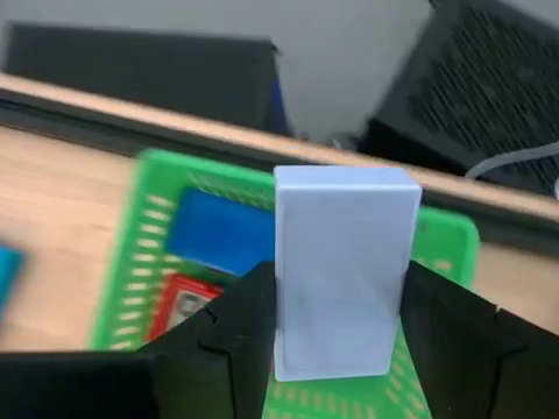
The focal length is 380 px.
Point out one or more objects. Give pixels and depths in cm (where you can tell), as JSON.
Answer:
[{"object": "pale blue block", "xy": [341, 267], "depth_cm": 9.8}, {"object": "red block", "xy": [184, 307]}, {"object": "basket", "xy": [147, 290], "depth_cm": 18.6}]

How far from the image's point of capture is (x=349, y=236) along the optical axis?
0.310 feet

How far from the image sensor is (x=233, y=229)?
18.8 cm

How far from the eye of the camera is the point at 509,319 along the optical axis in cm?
6.8

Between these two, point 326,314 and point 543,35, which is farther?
point 543,35

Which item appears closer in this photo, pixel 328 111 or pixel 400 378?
pixel 400 378

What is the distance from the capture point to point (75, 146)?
0.236 meters

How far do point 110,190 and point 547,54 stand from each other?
1.774 feet

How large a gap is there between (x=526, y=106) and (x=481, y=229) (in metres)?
0.364

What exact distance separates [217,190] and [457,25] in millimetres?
461

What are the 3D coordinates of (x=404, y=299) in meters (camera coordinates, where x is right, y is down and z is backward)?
(0.033, 0.023, -0.096)

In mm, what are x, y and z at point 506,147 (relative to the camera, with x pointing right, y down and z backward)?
(284, -78, -456)

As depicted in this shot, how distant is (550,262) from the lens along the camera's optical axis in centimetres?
20.3

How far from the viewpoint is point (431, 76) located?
0.477 meters

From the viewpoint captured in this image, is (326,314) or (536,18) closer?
(326,314)

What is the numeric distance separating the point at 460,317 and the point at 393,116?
446 millimetres

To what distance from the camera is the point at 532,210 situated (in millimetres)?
195

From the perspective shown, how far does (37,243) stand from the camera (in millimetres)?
232
